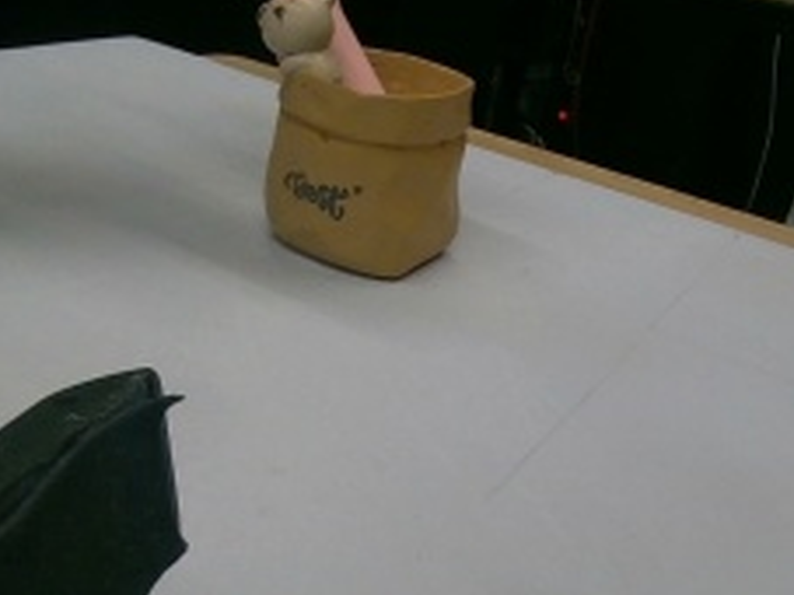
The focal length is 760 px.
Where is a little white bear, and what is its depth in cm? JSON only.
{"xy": [295, 15], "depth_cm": 28.0}
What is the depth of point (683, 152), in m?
1.721
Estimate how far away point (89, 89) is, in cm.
48.3
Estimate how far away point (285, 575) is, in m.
0.184
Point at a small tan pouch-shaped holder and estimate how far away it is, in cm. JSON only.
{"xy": [365, 148], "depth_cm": 28.8}
